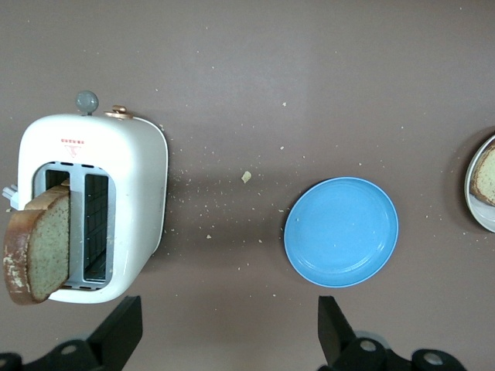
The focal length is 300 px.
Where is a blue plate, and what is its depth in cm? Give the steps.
Location: (341, 235)
Endpoints: (300, 273), (382, 190)
Apparent size = √((382 − 300)² + (273 − 190)²) = 117 px
Actual size ≈ 20.0 cm
Depth = focal length × actual size ÷ apparent size = 300 × 20.0 ÷ 117 = 51.3 cm
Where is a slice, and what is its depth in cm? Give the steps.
Location: (36, 235)
Endpoints: (36, 198), (36, 303)
Apparent size = 303 − 198 = 105 px
Actual size ≈ 10.2 cm
Depth = focal length × actual size ÷ apparent size = 300 × 10.2 ÷ 105 = 29.1 cm
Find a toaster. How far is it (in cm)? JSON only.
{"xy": [112, 154], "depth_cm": 32.1}
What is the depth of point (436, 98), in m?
0.498
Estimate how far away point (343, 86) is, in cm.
48.4
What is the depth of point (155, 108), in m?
0.471
